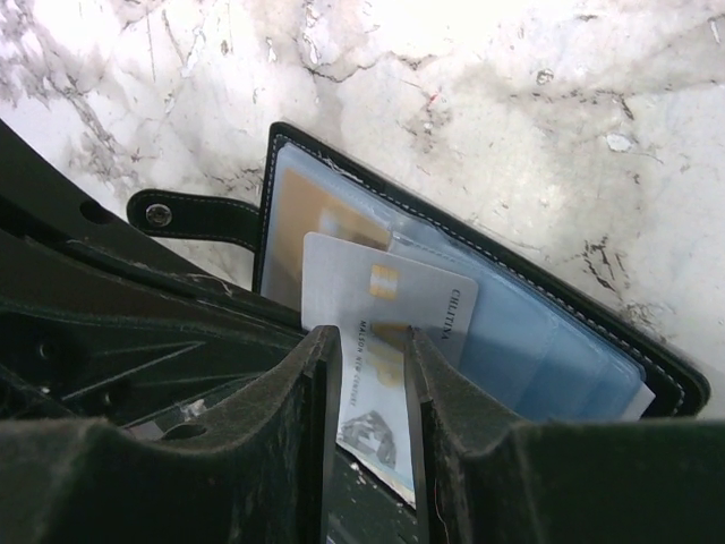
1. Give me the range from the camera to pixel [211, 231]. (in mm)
220mm
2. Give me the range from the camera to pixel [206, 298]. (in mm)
157mm
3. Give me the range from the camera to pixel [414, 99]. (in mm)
141mm
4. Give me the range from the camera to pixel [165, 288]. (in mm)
152mm
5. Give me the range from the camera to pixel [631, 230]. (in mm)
108mm
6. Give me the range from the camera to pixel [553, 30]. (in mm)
109mm
